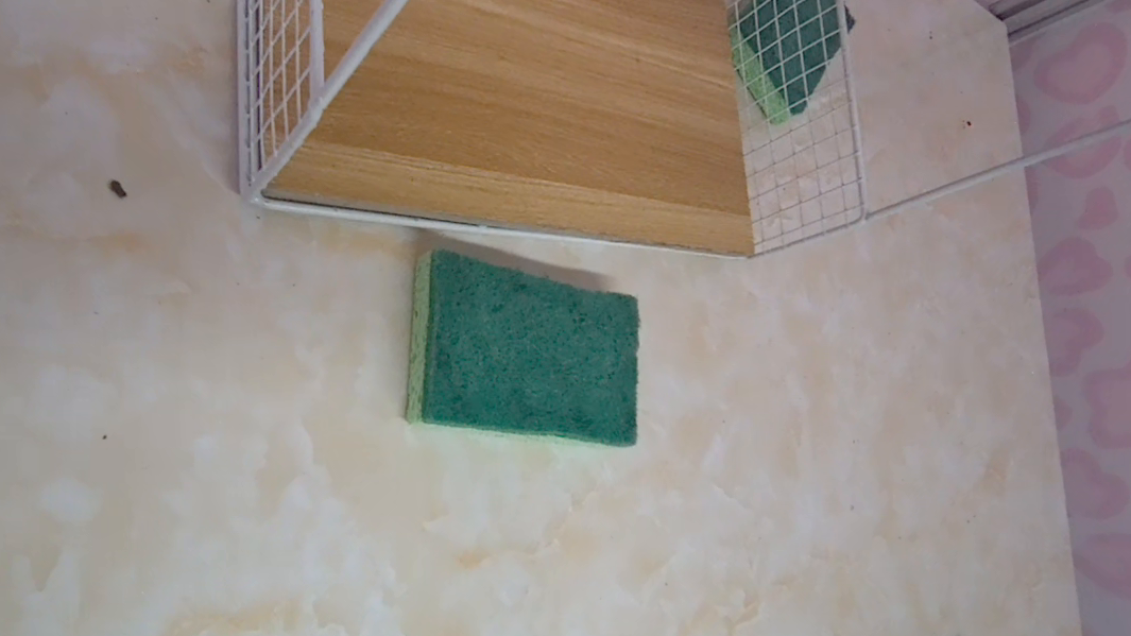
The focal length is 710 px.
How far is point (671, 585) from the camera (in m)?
0.36
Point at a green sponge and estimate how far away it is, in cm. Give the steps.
Location: (523, 344)
Edge pixels: (517, 432), (535, 276)
Size in the image = sqrt((535 - 517)^2 + (432 - 276)^2) = 157 px
True size: about 6.7 cm
Depth = focal length * true size / size in the image = 710 * 6.7 / 157 = 30.3 cm
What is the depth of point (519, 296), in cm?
31.8
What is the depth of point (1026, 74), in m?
0.72
